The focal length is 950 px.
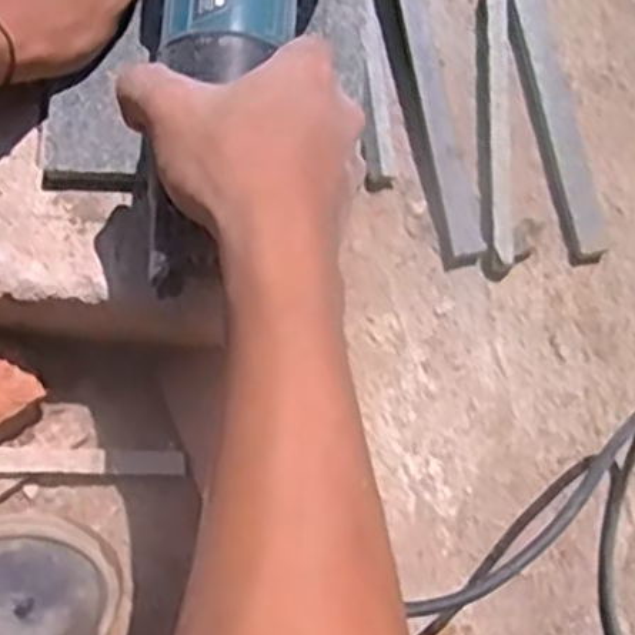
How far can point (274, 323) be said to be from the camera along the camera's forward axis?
29.7 centimetres

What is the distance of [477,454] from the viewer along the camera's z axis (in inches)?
21.08

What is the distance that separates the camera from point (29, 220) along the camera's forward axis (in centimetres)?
46.7

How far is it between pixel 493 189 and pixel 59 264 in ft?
0.817

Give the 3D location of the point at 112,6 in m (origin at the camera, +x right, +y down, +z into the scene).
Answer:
(-0.099, -0.149, 0.457)

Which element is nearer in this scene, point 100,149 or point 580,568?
point 100,149

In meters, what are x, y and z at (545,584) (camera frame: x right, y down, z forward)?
(0.125, 0.146, 0.515)

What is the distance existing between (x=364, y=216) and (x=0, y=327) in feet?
0.717

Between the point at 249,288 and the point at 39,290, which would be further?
the point at 39,290

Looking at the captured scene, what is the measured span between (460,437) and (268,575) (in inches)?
11.93

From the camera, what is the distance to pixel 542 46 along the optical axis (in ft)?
1.927

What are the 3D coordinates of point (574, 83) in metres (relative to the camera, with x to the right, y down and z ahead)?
(0.159, -0.145, 0.591)

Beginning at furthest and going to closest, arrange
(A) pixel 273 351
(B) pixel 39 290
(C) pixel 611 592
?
(C) pixel 611 592 > (B) pixel 39 290 > (A) pixel 273 351

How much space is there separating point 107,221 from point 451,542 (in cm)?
25.3

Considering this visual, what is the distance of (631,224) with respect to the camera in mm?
570

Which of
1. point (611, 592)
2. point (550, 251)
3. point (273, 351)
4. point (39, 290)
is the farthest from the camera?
point (550, 251)

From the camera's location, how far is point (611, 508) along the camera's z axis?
0.519 meters

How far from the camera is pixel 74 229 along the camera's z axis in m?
0.465

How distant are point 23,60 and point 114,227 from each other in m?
0.087

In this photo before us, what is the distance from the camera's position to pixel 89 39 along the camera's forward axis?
1.496 ft

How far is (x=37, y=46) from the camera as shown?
1.446 ft

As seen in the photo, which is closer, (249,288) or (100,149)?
(249,288)

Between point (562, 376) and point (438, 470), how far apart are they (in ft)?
0.298
